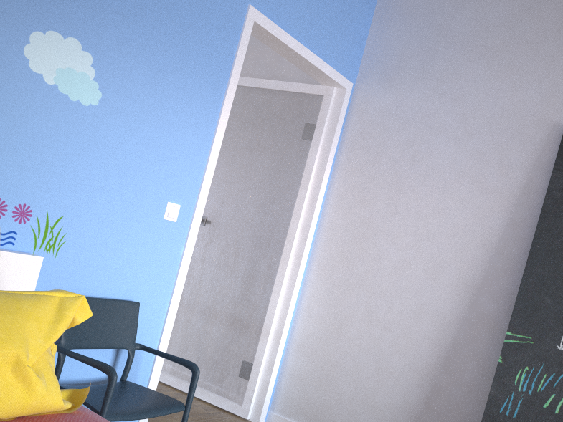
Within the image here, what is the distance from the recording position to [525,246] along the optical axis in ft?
10.3

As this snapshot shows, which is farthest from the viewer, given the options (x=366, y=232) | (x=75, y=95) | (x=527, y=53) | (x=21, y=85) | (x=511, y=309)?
(x=366, y=232)

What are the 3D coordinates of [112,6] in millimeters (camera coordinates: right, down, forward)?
(-636, -774, 2477)

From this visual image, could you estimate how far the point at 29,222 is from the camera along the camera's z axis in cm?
235

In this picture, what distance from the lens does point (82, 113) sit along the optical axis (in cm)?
245

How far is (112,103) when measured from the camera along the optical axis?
255 centimetres

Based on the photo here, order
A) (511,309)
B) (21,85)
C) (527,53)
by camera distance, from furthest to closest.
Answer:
(527,53)
(511,309)
(21,85)

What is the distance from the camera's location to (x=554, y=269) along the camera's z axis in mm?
2944

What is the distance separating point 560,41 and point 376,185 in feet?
4.01

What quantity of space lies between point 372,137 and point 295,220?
0.67 meters

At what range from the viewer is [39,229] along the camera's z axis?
7.84ft

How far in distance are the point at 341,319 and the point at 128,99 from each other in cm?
179

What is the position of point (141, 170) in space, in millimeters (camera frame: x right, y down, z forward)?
(-588, -171, 2719)

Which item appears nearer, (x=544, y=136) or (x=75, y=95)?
(x=75, y=95)

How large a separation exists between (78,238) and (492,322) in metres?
2.02

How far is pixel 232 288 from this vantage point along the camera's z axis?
157 inches

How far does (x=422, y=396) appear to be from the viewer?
3.29m

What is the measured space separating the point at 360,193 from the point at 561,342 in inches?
55.7

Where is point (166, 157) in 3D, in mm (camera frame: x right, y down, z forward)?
(-503, -230, 2813)

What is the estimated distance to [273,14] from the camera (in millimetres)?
3210

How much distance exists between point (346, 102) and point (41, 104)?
6.58 feet

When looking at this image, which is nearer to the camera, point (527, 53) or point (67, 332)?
point (67, 332)

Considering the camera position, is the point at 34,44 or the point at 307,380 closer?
the point at 34,44
